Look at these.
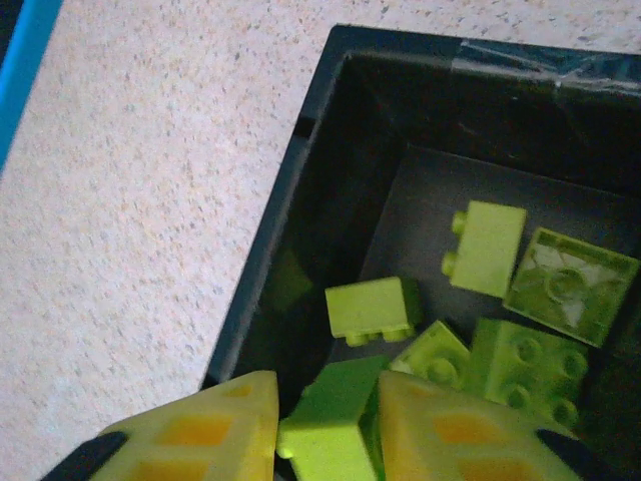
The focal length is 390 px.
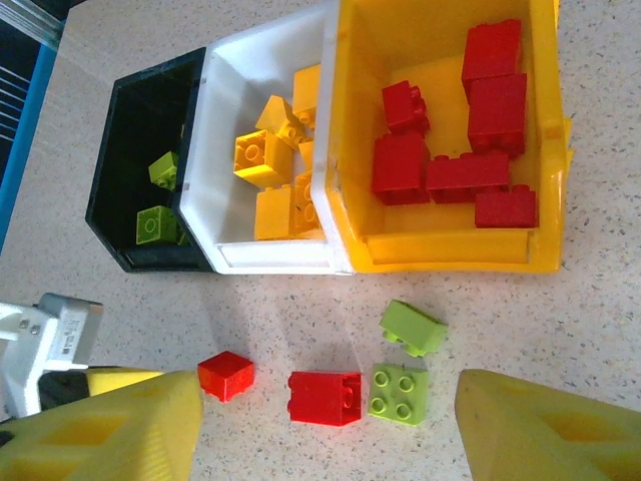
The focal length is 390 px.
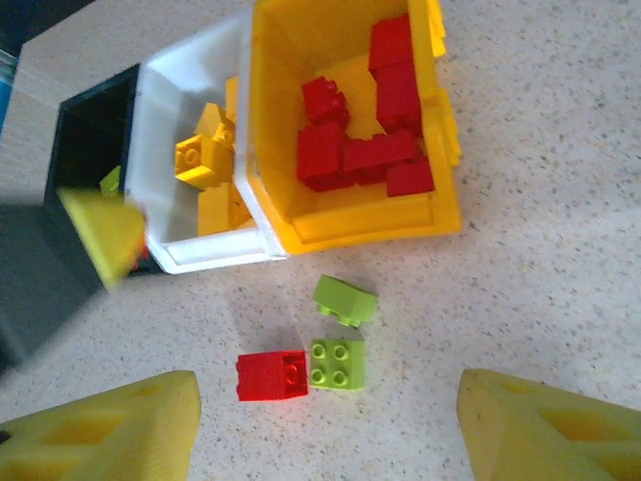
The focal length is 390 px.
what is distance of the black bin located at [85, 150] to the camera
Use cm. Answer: ~39.8 centimetres
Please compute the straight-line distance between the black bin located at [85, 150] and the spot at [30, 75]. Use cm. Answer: ~37.5 centimetres
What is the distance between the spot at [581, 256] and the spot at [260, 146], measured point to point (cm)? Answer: ~20.1 centimetres
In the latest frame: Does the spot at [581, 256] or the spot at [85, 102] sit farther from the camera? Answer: the spot at [85, 102]
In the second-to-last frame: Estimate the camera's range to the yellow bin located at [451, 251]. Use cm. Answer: ~22.5 centimetres
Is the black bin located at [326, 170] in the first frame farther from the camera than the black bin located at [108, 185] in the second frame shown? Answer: nope
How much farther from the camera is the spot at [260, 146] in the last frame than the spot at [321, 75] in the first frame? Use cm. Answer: 12.7 centimetres
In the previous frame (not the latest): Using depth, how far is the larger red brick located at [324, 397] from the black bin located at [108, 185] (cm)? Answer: ~26.9 centimetres
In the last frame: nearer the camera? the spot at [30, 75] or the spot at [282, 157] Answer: the spot at [282, 157]
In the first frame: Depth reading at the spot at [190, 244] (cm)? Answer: ~24.4 centimetres
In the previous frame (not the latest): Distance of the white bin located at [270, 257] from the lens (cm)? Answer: ~28.6 centimetres
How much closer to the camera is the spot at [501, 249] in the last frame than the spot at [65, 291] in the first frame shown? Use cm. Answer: 5.1 centimetres
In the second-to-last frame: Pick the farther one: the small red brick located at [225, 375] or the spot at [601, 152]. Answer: the small red brick located at [225, 375]
